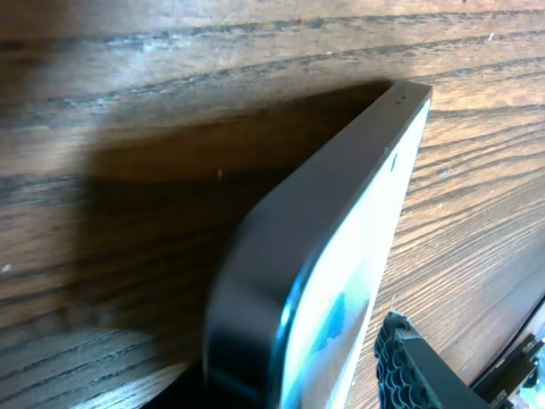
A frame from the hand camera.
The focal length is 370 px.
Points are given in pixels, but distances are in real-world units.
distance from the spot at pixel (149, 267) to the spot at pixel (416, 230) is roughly 0.09m
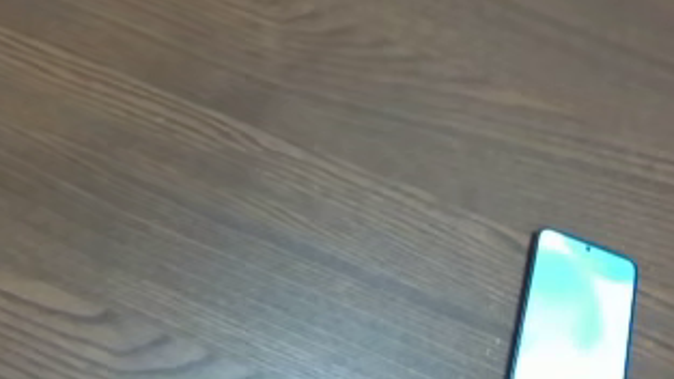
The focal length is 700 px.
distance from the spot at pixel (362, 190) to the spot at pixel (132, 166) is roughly 0.16m
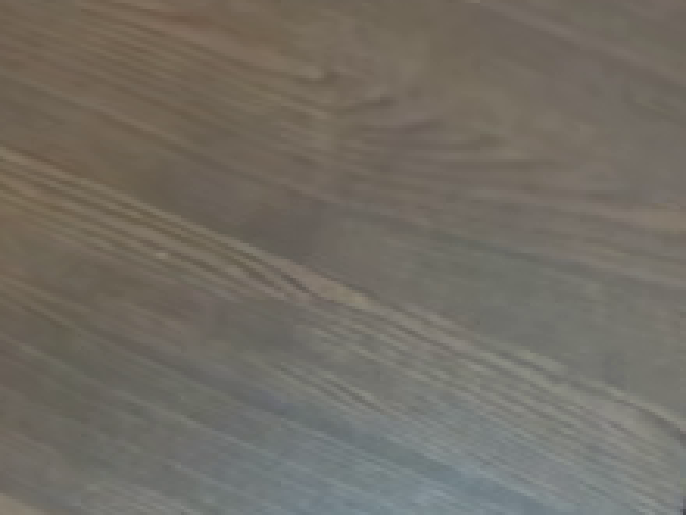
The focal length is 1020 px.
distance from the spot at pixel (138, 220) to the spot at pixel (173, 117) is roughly 0.07m
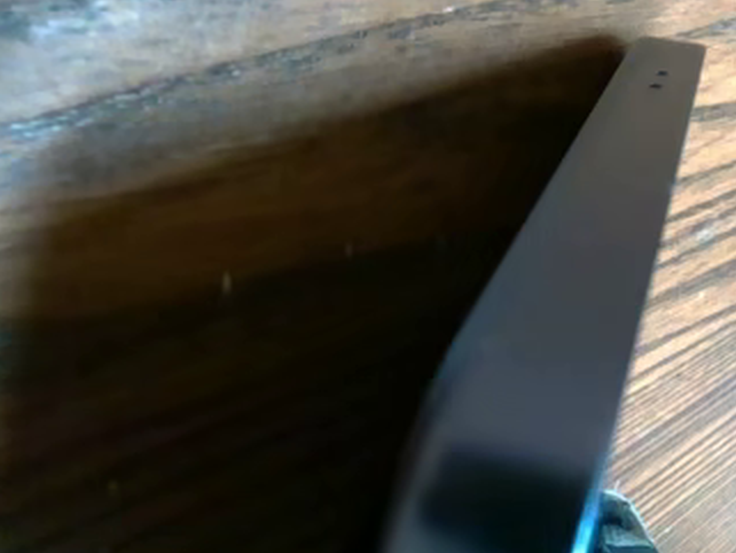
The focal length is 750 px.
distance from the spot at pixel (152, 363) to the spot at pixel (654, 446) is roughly 0.11m
